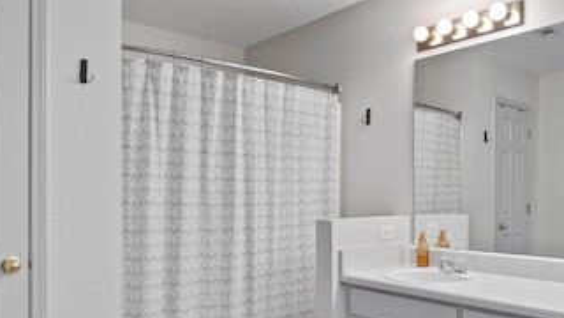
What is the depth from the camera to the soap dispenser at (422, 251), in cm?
288.7
